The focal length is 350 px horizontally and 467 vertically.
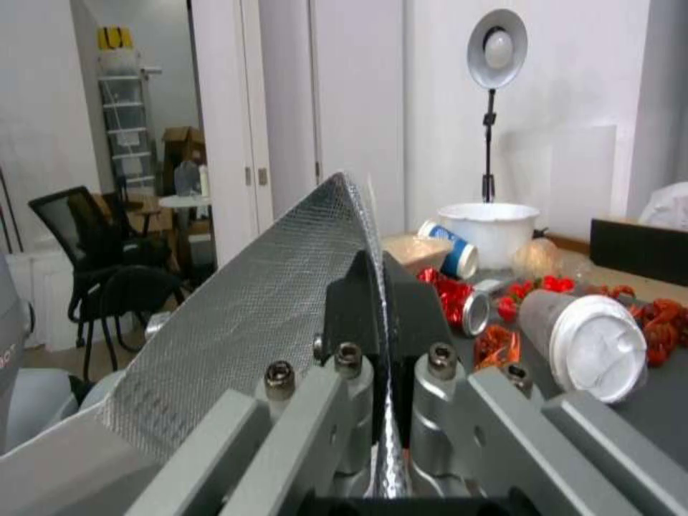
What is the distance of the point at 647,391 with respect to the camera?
38.1 cm

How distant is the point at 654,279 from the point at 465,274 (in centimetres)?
35.5

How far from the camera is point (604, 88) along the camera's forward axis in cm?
80.4

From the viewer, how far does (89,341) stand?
1752mm

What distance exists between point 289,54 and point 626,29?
3.217 ft

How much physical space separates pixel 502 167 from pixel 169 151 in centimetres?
347.4

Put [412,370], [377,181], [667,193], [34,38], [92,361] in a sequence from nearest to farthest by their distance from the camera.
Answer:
1. [412,370]
2. [667,193]
3. [377,181]
4. [92,361]
5. [34,38]

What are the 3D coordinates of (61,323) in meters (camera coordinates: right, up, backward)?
(-1.807, -0.316, -2.179)

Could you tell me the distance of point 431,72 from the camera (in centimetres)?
132.9

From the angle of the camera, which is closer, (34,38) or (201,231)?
(34,38)

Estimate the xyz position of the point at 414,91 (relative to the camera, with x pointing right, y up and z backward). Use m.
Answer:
(0.281, 0.511, -1.428)

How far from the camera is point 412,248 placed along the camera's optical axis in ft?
2.28

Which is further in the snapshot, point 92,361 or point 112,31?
point 112,31

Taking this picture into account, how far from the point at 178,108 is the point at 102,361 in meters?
2.25

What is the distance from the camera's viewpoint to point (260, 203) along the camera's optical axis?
1139 mm

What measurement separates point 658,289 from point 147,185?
357.3cm

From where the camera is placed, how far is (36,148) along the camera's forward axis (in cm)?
247.6

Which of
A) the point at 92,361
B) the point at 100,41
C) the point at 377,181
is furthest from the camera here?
the point at 100,41

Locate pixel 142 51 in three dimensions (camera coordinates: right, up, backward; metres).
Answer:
(-1.977, 1.493, -3.339)

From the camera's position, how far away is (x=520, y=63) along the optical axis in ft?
2.40

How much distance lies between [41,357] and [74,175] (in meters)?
1.06

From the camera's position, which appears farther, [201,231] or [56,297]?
[201,231]

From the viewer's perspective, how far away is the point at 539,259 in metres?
0.68
